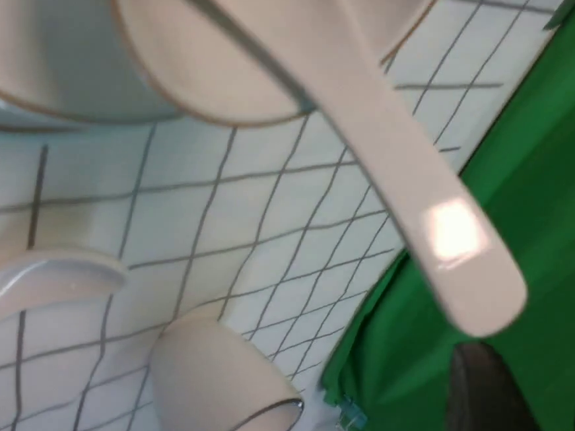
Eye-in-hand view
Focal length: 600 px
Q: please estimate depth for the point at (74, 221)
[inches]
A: About 9.8 inches
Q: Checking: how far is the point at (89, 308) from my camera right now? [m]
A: About 0.295 metres
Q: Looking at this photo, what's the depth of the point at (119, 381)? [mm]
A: About 360 millimetres
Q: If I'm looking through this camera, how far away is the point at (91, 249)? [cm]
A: About 26.4 centimetres
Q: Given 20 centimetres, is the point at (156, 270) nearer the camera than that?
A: No
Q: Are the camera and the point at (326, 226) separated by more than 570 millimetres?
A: No
